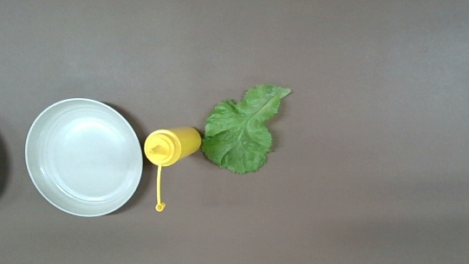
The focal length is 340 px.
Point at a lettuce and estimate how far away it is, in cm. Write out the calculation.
Pixel: (243, 132)
Edges: (227, 168), (254, 87)
Size in pixels = sqrt((254 - 227)^2 + (168 - 87)^2) = 85 px
True size: about 14.1 cm
Depth = focal length * true size / size in pixels = 340 * 14.1 / 85 = 56.4 cm
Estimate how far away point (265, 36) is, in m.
0.535
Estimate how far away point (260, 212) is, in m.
0.579
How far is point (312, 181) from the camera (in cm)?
56.7
